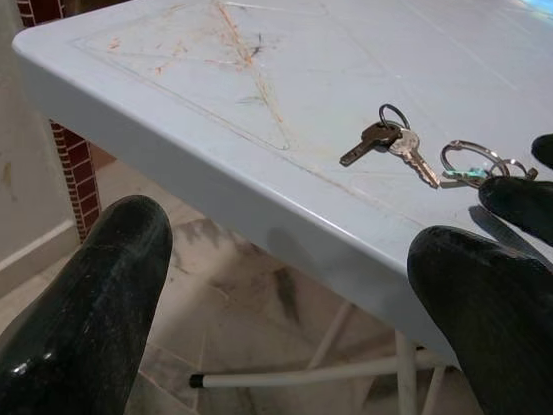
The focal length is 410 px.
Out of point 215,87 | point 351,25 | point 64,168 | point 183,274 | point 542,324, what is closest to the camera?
point 542,324

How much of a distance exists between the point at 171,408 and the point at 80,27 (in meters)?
0.726

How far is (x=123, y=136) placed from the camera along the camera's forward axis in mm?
227

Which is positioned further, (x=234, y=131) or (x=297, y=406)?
(x=297, y=406)

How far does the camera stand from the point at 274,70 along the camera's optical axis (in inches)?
10.93

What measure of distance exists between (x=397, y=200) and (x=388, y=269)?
0.043 m

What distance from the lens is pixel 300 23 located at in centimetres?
34.7

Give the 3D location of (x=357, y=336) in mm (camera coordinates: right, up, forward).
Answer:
(184, -295, 926)

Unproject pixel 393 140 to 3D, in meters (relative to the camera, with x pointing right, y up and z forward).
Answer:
(0.068, 0.039, 0.236)

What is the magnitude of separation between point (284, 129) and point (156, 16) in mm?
155

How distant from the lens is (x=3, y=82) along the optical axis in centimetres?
64.0

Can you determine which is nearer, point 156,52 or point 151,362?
point 156,52

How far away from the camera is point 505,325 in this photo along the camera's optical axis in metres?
0.068

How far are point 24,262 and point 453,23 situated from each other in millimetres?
903

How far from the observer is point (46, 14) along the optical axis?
2.021 ft

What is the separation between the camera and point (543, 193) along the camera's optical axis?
0.178 metres

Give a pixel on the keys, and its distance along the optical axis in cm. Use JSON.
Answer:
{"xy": [386, 143], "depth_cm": 23.5}

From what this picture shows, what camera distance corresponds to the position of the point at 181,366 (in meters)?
0.827
